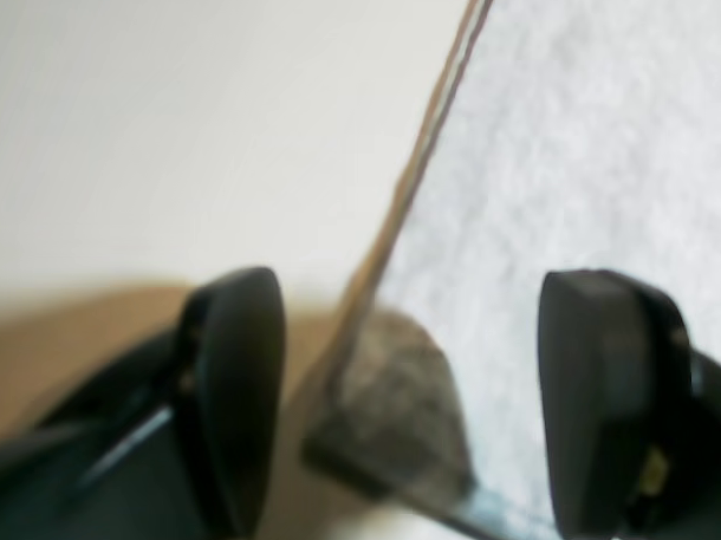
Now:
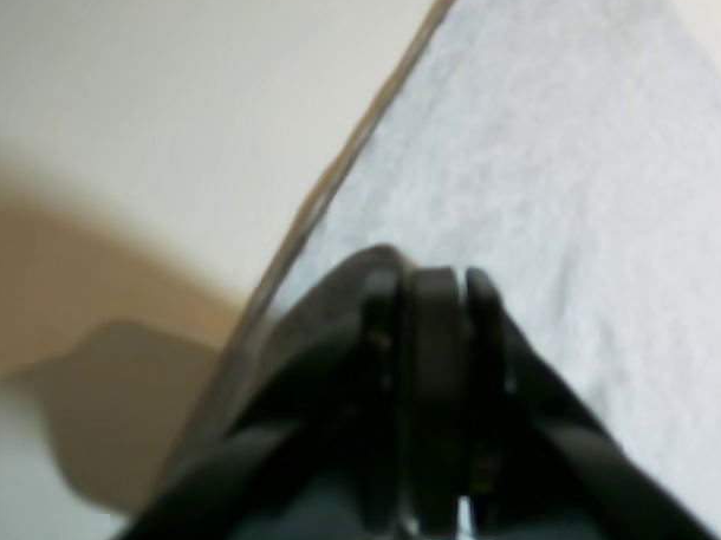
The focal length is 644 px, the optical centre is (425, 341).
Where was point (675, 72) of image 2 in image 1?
out of view
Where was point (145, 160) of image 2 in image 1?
out of view
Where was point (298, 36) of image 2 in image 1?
out of view
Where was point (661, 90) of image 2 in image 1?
out of view
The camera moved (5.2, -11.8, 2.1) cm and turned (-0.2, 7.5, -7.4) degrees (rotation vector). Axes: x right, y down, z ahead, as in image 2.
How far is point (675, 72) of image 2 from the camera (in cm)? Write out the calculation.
Match in image 1: out of view, so can't triangulate
Depth by eye ≈ 34.1 cm
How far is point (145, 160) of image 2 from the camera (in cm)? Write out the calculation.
Match in image 1: out of view, so can't triangulate
Depth by eye ≈ 16.9 cm
